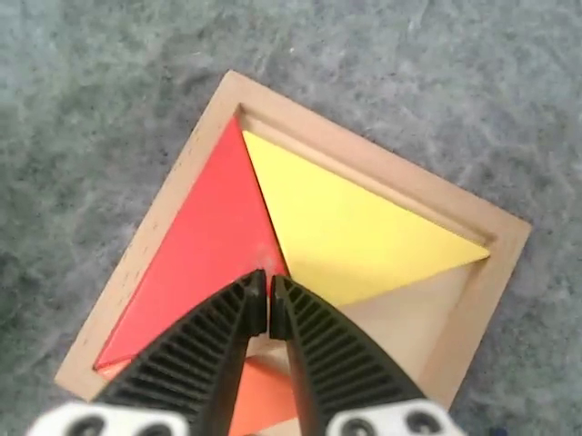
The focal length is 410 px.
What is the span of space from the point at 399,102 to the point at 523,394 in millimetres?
115

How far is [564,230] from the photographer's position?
15.3 cm

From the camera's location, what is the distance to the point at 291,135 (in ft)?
0.481

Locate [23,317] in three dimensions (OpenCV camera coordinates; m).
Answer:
(-0.090, 0.035, 0.140)

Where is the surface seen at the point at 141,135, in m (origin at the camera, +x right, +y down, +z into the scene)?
(-0.053, -0.028, 0.150)

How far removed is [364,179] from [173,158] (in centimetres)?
6.9

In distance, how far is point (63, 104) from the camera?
150 mm

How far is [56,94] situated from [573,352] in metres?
0.210

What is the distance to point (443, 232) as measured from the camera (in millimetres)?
143

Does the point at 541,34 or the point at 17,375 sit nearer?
the point at 17,375

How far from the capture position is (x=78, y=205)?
0.146 meters

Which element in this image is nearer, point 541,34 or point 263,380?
point 263,380

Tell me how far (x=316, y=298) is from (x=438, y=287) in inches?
2.28

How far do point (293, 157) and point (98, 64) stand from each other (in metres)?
0.080

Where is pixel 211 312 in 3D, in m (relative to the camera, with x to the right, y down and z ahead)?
(-0.019, 0.025, 0.105)

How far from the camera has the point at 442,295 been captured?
0.147 m

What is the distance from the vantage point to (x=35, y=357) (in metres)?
0.139

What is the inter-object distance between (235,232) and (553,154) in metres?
0.121

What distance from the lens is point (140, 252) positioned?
0.455 ft

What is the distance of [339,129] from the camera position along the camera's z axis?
146mm
